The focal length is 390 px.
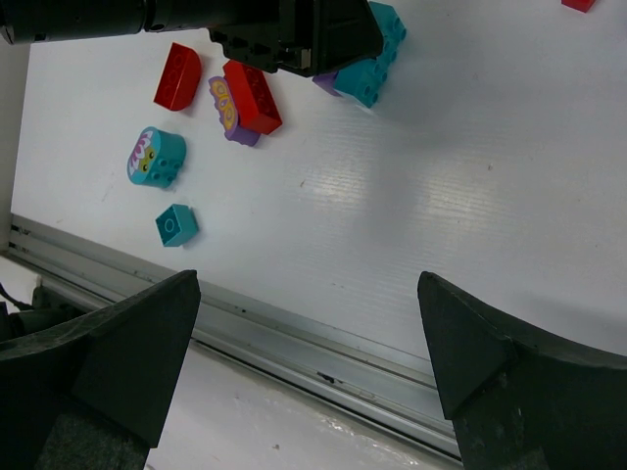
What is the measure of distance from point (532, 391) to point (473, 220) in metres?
0.197

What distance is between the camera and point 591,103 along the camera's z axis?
8.73 inches

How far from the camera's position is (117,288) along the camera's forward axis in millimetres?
463

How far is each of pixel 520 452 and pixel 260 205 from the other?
0.295 metres

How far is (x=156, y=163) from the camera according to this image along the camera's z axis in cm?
37.9

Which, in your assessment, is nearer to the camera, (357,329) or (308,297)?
(357,329)

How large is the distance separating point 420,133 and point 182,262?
267 millimetres

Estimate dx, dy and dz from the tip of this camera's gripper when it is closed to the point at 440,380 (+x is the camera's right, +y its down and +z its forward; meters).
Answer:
(0.044, 0.028, -0.027)

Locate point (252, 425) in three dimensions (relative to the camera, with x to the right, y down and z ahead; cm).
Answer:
(-6.1, 16.9, 33.5)

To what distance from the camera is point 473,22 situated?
25.8 centimetres

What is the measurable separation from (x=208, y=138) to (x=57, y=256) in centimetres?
33.6

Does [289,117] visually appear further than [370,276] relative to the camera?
Yes

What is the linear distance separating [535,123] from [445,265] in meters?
0.105

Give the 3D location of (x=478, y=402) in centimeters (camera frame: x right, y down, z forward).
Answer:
(3.8, 4.2, 9.3)

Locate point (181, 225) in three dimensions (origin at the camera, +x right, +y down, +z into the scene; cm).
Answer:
(-13.5, -0.6, 36.9)

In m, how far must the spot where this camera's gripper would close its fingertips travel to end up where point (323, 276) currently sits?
0.161

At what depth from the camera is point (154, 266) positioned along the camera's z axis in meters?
0.423

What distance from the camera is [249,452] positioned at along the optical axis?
336mm

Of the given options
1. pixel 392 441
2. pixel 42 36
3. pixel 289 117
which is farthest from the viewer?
pixel 289 117

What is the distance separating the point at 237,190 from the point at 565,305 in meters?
0.274

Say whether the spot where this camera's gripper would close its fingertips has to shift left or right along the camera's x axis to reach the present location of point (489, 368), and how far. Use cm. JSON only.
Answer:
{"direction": "right", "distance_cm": 4.4}

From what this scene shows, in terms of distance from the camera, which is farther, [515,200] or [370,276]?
[370,276]

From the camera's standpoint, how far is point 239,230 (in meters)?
0.357

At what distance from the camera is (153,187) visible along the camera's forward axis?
0.425 metres

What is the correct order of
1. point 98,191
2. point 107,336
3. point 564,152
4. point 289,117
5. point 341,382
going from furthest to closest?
point 98,191
point 289,117
point 341,382
point 564,152
point 107,336

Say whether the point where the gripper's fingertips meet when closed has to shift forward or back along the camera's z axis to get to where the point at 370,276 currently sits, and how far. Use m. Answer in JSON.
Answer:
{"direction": "forward", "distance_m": 0.140}

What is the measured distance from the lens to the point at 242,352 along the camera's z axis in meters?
0.363
